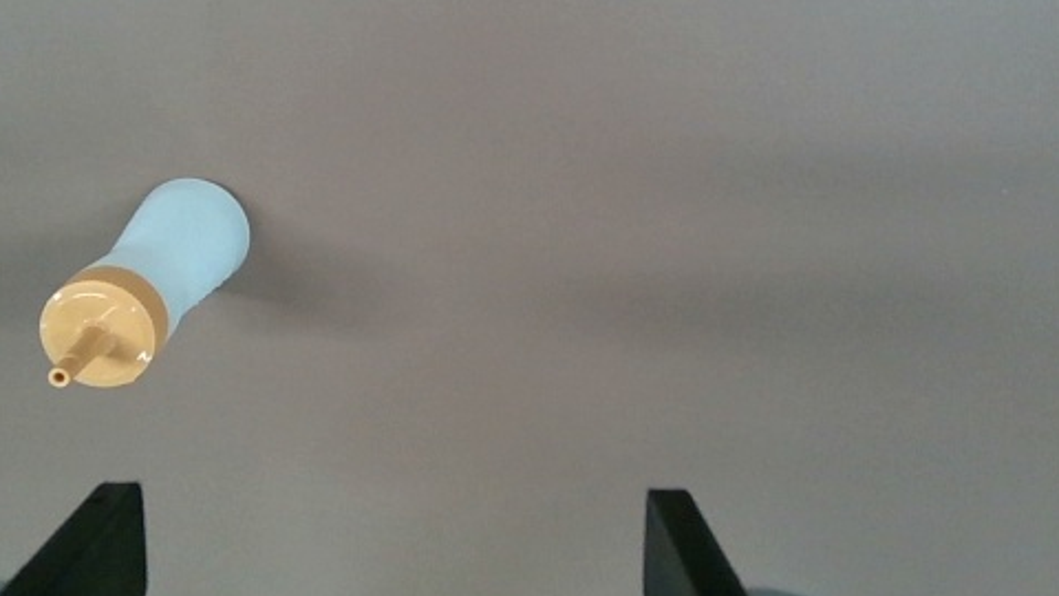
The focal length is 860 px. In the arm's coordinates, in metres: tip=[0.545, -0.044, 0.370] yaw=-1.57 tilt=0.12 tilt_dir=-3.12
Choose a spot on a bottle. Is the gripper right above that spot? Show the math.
Bottle: pixel (115, 312)
Going straight down, the gripper lands at: (431, 149)
Error right in the image ~ -0.142 m
Error up in the image ~ -0.043 m
Image right, in the arm's axes = (cos(yaw), sin(yaw)) = (cos(-1.57), sin(-1.57)) = (0.001, -1.000)
Image up, in the arm's axes = (-sin(yaw), cos(yaw)) = (1.000, 0.001)
Move = error right * image right + error up * image up = -0.142 * (0.001, -1.000) + (-0.043) * (1.000, 0.001) = (-0.043, 0.142) m
Target = tip + move = (0.545, -0.044) + (-0.043, 0.142) = (0.502, 0.098) m
Distance to move = sqrt((-0.043)**2 + 0.142**2) = 0.148 m
Lined up (within 0.02 m)? 0.148 >= 0.02, so no
